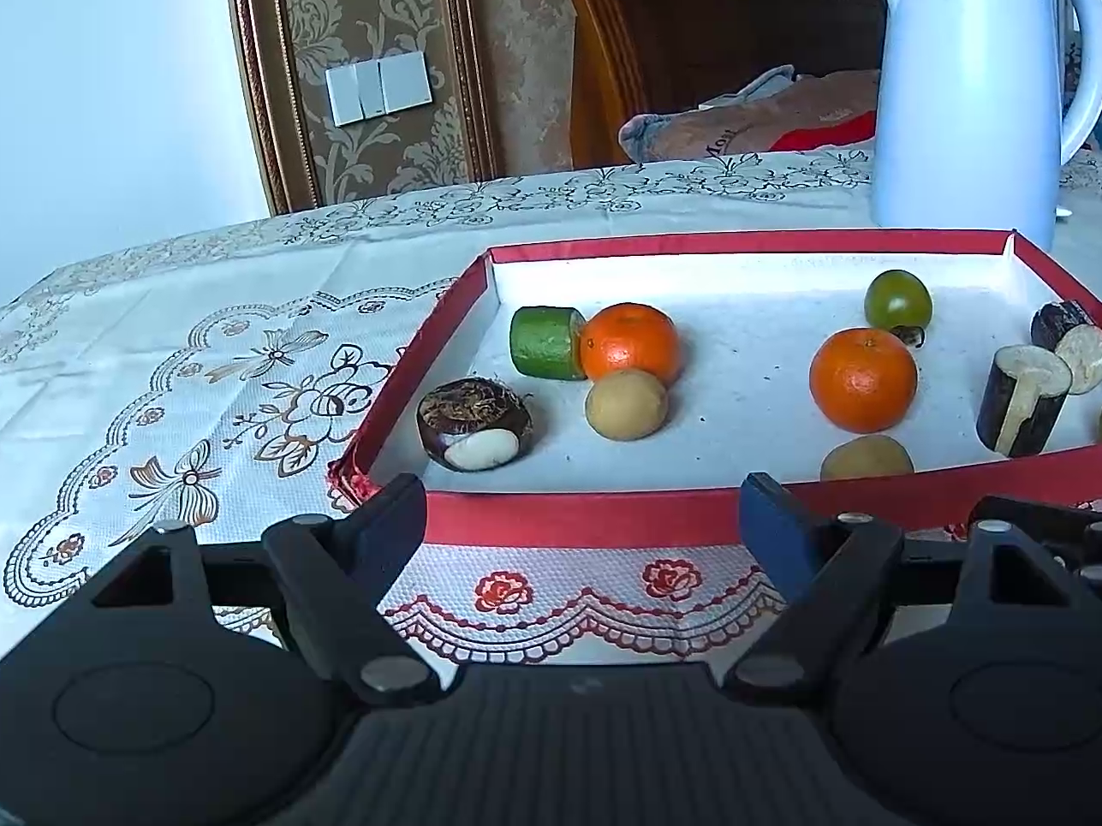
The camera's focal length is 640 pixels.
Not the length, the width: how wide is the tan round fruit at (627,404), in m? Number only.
0.032
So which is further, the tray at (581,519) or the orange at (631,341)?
orange
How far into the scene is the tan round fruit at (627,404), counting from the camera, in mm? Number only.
240
